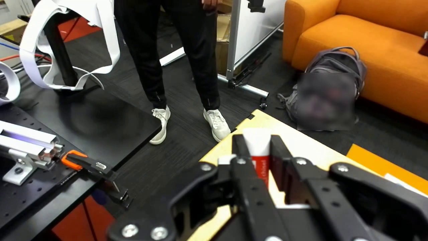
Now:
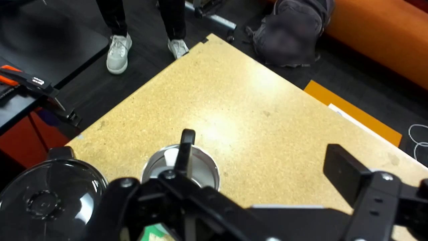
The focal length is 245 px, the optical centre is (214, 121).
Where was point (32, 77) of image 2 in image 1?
[96, 162]
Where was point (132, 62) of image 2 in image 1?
[170, 131]
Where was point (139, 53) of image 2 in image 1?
[176, 122]
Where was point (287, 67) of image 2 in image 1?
[324, 131]
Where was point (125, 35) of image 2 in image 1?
[164, 108]
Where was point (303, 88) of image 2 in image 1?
[346, 153]
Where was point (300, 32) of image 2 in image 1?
[335, 97]
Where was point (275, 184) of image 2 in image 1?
out of view
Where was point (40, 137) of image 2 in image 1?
[87, 214]
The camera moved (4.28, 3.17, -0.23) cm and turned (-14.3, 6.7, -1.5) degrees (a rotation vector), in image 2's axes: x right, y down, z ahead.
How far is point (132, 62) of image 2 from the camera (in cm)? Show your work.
Match in image 1: (170, 131)
Lens distortion: small
Corrected for the turn = (170, 131) rotated by (14.3, -6.7, 1.5) degrees = (139, 67)
Shift in x = 139 - 132 = 7 px, too small to triangulate
Estimated depth ≈ 145.8 cm
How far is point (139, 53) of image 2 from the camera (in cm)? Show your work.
Match in image 1: (176, 122)
Lens distortion: small
Corrected for the turn = (176, 122) rotated by (14.3, -6.7, 1.5) degrees = (145, 57)
Shift in x = 145 - 139 = 6 px, too small to triangulate
Estimated depth ≈ 150.5 cm
